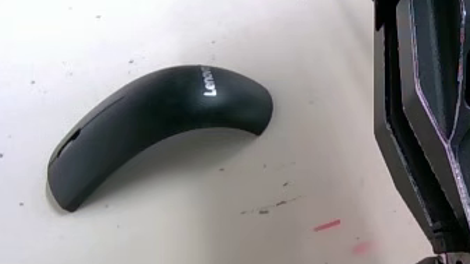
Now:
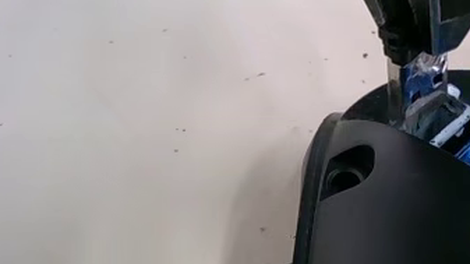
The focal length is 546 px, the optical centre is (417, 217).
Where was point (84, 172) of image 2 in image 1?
out of view
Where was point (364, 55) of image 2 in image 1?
out of view
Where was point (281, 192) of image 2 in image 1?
out of view
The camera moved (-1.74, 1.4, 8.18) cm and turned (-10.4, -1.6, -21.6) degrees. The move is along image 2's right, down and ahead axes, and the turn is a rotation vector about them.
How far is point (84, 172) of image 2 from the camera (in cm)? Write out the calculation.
Match in image 1: out of view, so can't triangulate
Depth by eye ≈ 11.8 cm
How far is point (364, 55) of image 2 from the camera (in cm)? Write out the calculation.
Match in image 1: out of view, so can't triangulate
Depth by eye ≈ 13.7 cm
